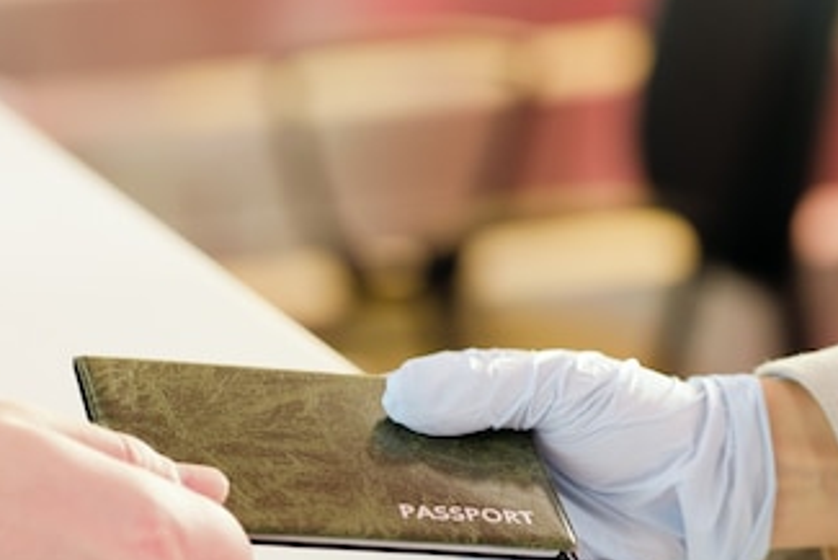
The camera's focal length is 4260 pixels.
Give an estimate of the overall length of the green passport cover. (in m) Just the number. 0.131
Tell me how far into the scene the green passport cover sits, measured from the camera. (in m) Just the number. 1.071
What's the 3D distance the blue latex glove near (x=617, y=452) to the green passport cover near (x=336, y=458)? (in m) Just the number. 0.104
